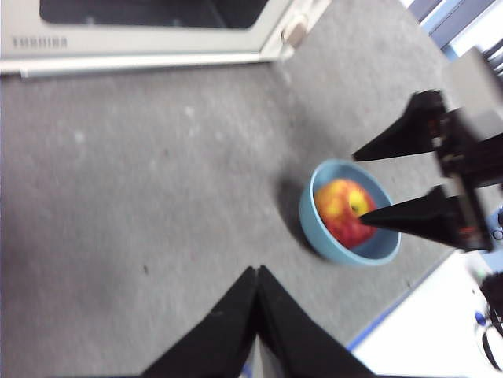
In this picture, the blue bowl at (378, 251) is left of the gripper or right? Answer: right
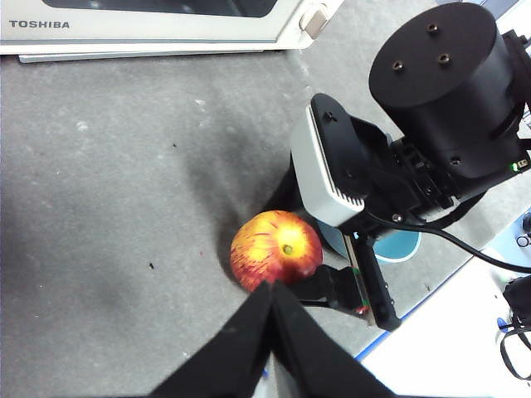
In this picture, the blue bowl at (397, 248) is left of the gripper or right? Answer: right
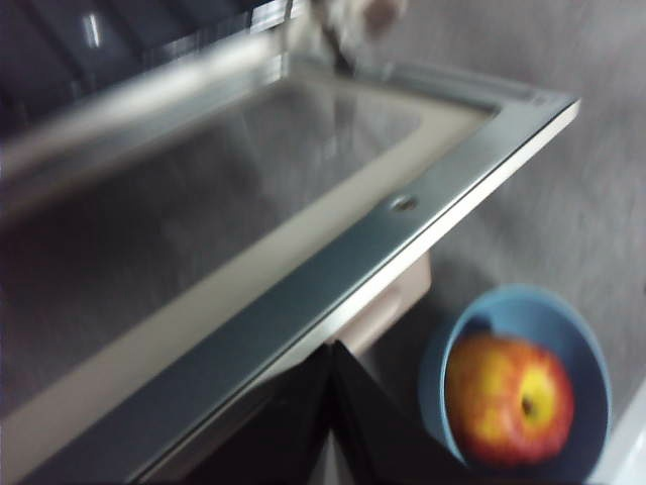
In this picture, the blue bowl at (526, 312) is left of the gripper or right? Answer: right
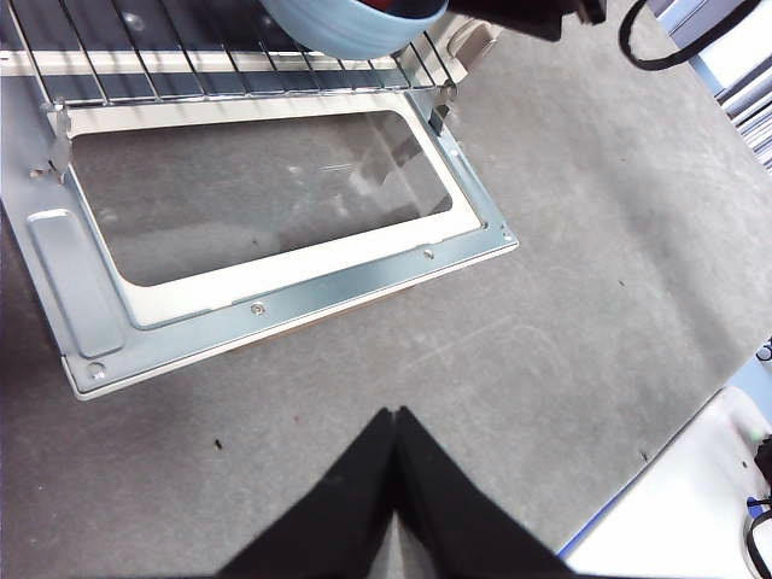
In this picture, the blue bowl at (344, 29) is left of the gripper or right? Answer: left
